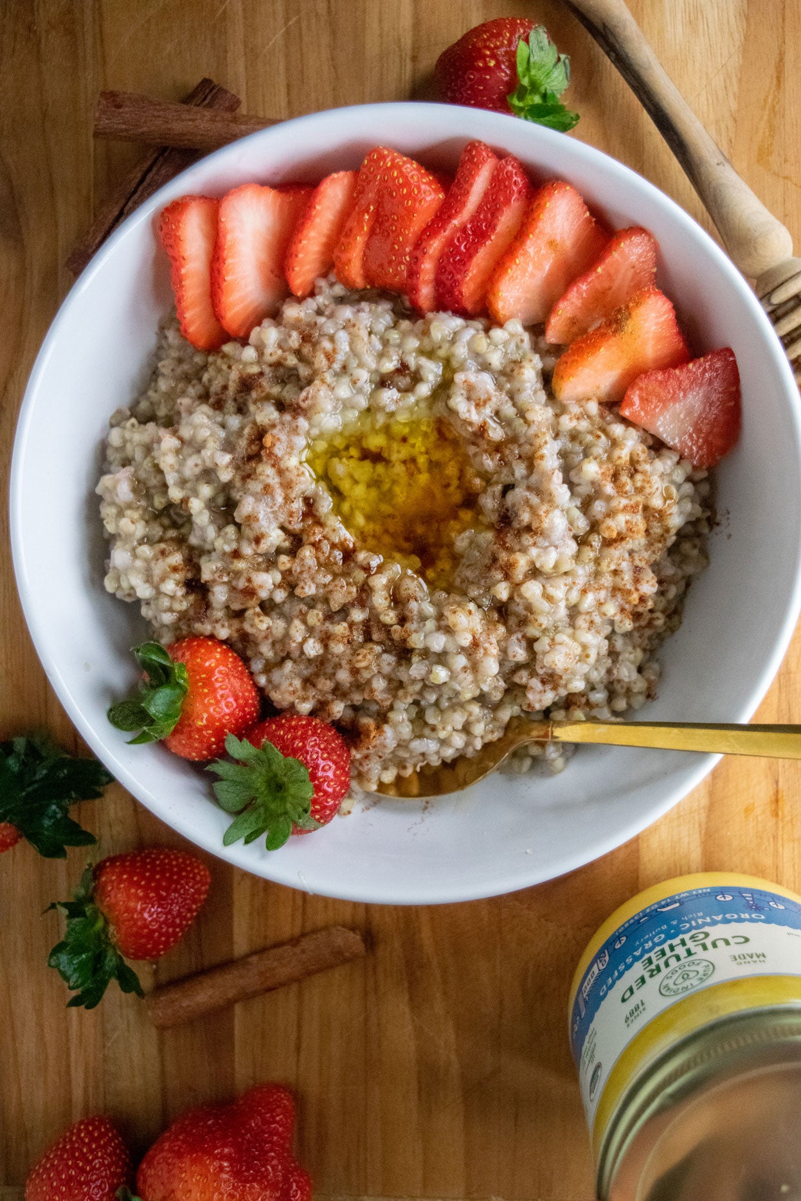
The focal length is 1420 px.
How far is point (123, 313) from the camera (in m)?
0.37
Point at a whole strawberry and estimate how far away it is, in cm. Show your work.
Location: (126, 917)
Edge pixels: (65, 980), (189, 854)
Span in pixels = sqrt((189 - 65)^2 + (980 - 854)^2) = 177 px
True span ≈ 4.9 cm
Distance from the camera = focal length * true span / span in pixels = 1420 * 4.9 / 177 = 39.3 cm
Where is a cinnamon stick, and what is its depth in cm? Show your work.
Location: (254, 974)
Edge pixels: (148, 1013), (362, 938)
Span in pixels = sqrt((362 - 148)^2 + (1013 - 938)^2) = 227 px
True span ≈ 6.5 cm
Distance from the camera = focal length * true span / span in pixels = 1420 * 6.5 / 227 = 40.7 cm
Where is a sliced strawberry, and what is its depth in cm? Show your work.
Location: (448, 222)
Edge pixels: (411, 302), (484, 144)
Span in pixels = sqrt((484 - 411)^2 + (302 - 144)^2) = 174 px
True span ≈ 4.4 cm
Distance from the camera = focal length * true span / span in pixels = 1420 * 4.4 / 174 = 35.9 cm
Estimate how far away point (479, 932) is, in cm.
40.7
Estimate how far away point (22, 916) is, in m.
0.41
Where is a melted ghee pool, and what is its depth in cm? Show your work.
Location: (401, 489)
Edge pixels: (344, 430), (458, 559)
Span in pixels = sqrt((458 - 344)^2 + (559 - 430)^2) = 172 px
True span ≈ 4.5 cm
Distance from the camera = focal length * true span / span in pixels = 1420 * 4.5 / 172 = 37.2 cm
